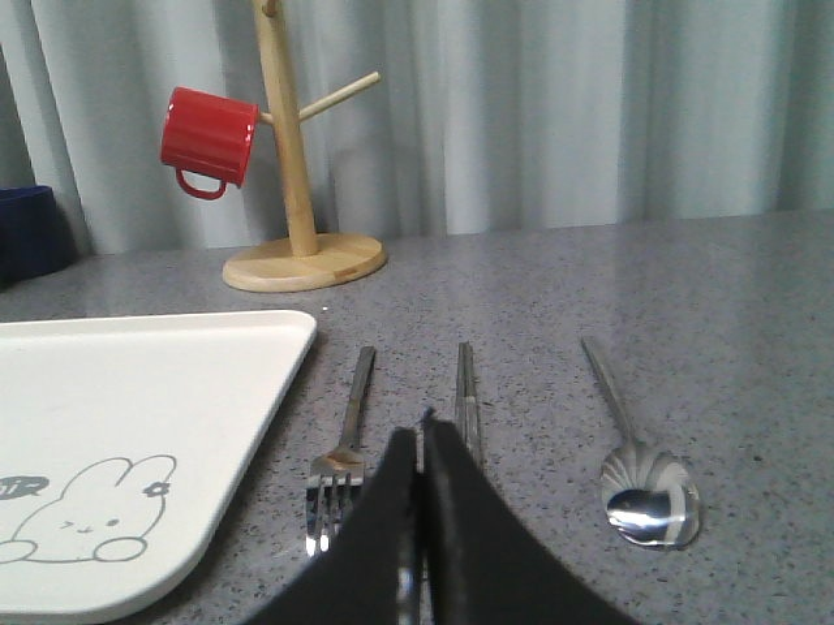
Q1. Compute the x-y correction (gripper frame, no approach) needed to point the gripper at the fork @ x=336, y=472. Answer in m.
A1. It's 0.035 m left and 0.090 m down.

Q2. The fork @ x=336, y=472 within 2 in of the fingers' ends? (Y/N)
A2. N

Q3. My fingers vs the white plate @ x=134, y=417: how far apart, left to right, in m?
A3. Estimate: 0.158 m left.

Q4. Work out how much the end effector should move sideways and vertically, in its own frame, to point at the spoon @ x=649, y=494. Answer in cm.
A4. You'd move 8.9 cm right and 9.1 cm down.

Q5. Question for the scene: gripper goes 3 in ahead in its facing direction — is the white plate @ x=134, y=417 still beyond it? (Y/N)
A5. Y

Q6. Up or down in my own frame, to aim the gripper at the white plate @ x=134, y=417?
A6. The gripper should go down.

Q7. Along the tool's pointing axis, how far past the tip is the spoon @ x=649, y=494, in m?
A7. That'd be 0.114 m.

